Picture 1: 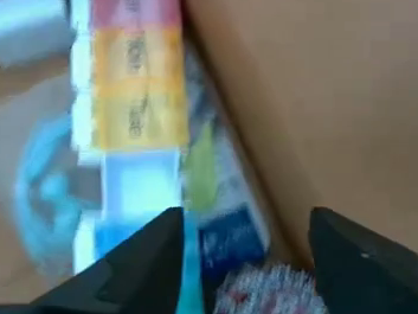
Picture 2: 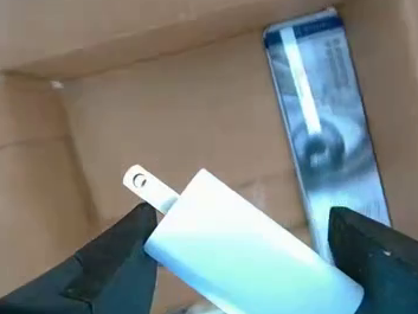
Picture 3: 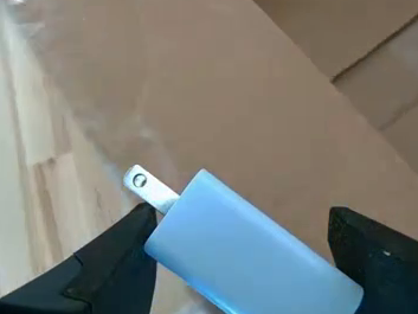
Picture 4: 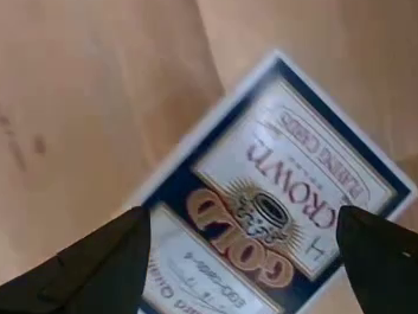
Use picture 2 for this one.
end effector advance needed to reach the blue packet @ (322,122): 6.7 inches
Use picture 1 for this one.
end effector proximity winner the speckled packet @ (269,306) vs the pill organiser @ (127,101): The speckled packet
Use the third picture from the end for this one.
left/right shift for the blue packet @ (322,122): Right 2.6 inches
